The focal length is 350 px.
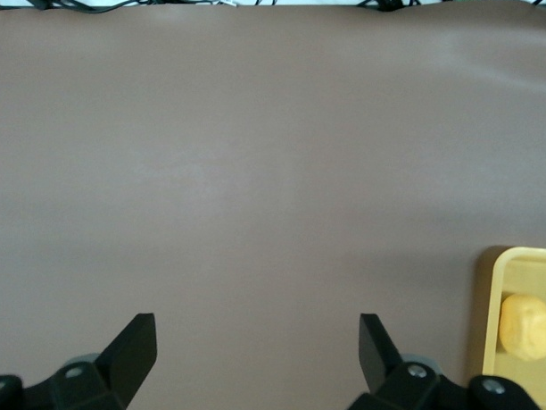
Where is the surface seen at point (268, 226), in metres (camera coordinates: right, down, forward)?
(-0.006, 0.034, 0.546)

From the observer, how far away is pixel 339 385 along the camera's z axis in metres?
0.541

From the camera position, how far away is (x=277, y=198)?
54.3 cm

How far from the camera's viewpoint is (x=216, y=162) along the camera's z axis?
21.78 inches

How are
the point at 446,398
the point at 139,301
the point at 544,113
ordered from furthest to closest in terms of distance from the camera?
the point at 139,301 > the point at 544,113 > the point at 446,398

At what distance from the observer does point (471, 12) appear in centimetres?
49.8

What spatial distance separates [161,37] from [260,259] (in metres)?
0.390

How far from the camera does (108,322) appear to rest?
0.588 metres

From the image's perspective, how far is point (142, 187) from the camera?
57.0cm

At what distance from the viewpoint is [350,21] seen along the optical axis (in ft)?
1.710

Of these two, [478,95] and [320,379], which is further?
[320,379]

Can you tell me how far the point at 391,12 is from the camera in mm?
514

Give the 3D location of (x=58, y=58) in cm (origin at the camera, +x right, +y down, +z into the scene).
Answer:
(-35.7, -24.3, 57.8)

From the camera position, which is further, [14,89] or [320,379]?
[14,89]

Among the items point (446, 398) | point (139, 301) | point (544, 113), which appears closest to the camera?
point (446, 398)

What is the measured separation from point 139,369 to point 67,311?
564mm

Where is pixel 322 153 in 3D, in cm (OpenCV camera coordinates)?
(7.6, -8.0, 53.2)

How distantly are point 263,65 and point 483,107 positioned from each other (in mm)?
335

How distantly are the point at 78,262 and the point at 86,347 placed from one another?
5.80 inches

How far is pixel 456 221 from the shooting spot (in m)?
0.510

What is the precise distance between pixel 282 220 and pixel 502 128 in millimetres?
353

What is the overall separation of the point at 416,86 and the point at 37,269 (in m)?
0.691
